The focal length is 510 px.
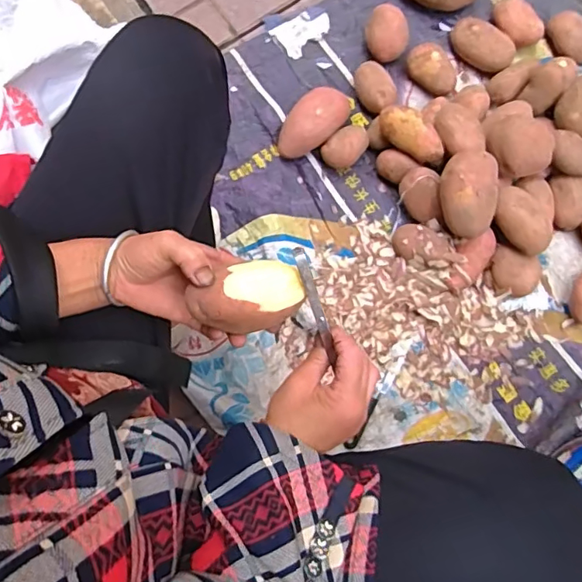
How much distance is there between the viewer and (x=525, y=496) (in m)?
0.431

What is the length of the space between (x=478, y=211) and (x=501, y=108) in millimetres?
198

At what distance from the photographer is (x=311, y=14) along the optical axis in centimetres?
89.0

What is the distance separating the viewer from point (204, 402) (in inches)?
28.32

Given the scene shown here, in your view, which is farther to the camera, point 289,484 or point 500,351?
point 500,351

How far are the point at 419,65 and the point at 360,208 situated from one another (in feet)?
0.856

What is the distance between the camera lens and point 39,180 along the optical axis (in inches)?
17.29

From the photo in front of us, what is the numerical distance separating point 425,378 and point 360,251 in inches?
8.84

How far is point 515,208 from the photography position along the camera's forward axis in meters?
0.748

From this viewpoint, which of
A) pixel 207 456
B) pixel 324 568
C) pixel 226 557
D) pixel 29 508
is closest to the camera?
pixel 29 508

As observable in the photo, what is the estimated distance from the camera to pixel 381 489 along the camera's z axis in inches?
17.69

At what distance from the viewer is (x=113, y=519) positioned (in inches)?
9.93

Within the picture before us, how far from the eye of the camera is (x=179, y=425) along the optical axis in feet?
1.365

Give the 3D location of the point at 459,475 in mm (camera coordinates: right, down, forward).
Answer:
(146, 160, 452)

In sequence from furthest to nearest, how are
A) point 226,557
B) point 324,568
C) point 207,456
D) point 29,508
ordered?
point 207,456
point 324,568
point 226,557
point 29,508

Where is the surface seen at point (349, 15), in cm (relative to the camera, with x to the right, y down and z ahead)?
(10.6, -49.4, 89.2)

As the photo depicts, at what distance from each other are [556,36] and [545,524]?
0.792 meters

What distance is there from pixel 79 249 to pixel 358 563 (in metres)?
0.339

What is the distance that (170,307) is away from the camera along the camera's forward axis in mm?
467

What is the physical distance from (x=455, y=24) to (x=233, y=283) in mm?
718

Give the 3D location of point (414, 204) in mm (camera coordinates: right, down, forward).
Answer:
(195, -138, 802)

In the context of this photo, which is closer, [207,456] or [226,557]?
[226,557]

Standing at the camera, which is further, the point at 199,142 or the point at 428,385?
the point at 428,385
